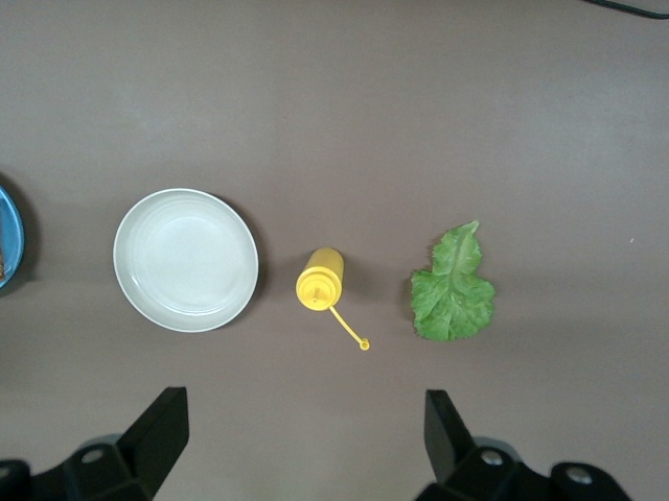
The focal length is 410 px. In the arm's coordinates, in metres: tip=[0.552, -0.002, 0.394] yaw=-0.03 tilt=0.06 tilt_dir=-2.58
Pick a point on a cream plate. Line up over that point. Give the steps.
Cream plate: pixel (185, 260)
Spot straight below the gripper: (340, 257)
Gap right in the image ≈ -0.217 m
Gap up in the image ≈ -0.010 m
Image right, in the arm's axes = (cos(yaw), sin(yaw)) = (cos(-0.03), sin(-0.03)) = (1.000, -0.030)
Image up, in the arm's axes = (-sin(yaw), cos(yaw)) = (0.030, 1.000)
Move = gap right × image right + gap up × image up = -0.217 × (1.000, -0.030) + (-0.010) × (0.030, 1.000) = (-0.217, -0.003) m
New position = tip + move = (0.552, -0.002) + (-0.217, -0.003) = (0.335, -0.005) m
Distance to move = √((-0.217)² + (-0.003)²) = 0.217 m
Lined up before the move (within 0.02 m)? 0.217 ≥ 0.02, so no
